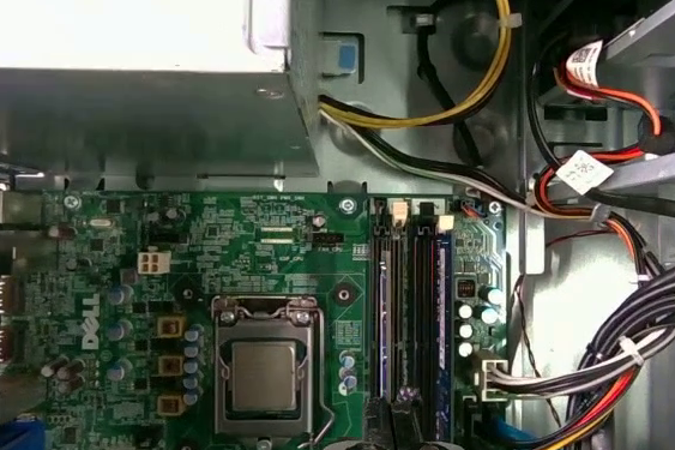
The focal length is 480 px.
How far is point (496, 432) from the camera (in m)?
0.212
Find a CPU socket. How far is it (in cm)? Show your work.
Location: (264, 333)
Endpoints: (267, 297), (267, 436)
Span in the image = 436 - 297 = 139 px
True span ~ 6.6 cm
Distance from the camera = focal length * true span / span in the image = 480 * 6.6 / 139 = 22.8 cm
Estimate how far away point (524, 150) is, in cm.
24.3
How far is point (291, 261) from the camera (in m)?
0.232
